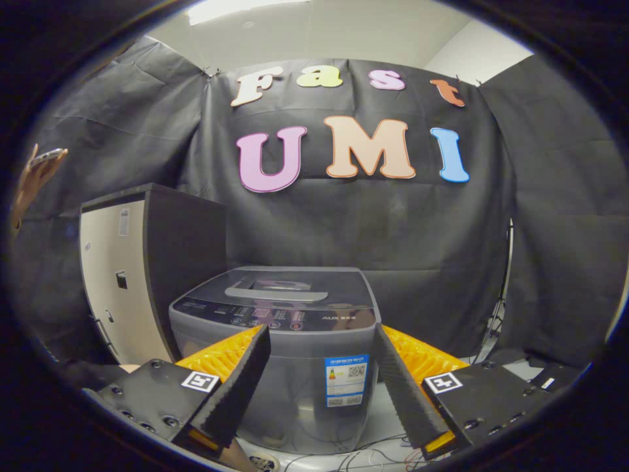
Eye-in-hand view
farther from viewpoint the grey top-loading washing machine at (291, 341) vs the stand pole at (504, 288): The stand pole.
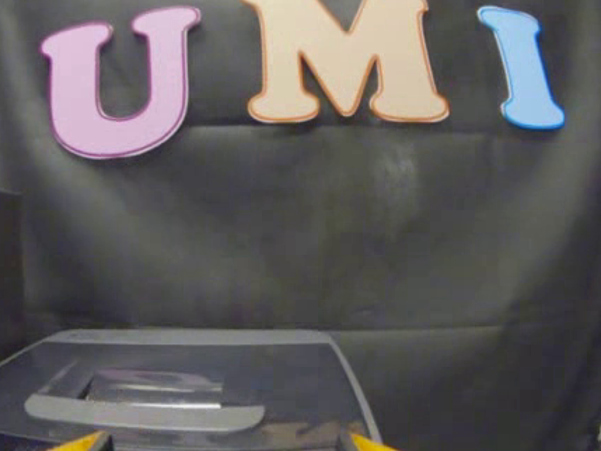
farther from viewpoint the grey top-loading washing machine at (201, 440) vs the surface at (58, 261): The surface at (58, 261).
